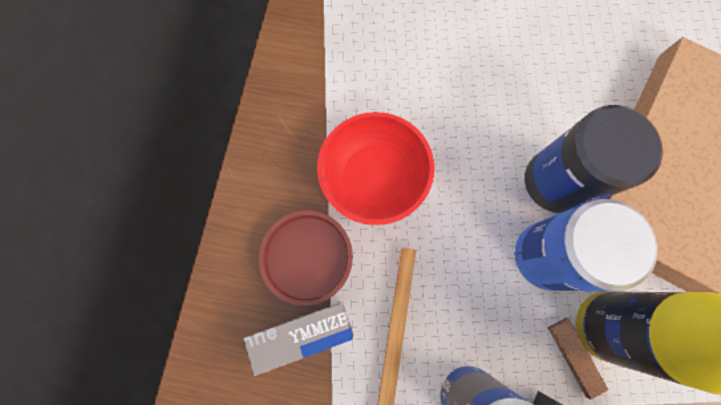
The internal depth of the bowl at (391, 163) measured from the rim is 1.3in.
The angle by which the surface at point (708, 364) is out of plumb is 27 deg.
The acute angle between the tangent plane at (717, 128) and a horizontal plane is 0 deg.
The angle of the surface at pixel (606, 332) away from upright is 0 deg.
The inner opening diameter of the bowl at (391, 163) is 4.0in.
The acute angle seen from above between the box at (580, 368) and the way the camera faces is 22 deg.
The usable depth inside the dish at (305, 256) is 0.5in.
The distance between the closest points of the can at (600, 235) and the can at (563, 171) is 0.4in.
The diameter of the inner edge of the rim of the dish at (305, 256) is 3.1in.
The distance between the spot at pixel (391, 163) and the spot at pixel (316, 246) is 4.4in.
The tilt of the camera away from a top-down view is 11 deg.
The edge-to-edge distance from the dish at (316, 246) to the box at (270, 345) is 0.2in.
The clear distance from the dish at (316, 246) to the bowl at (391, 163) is 0.4in.
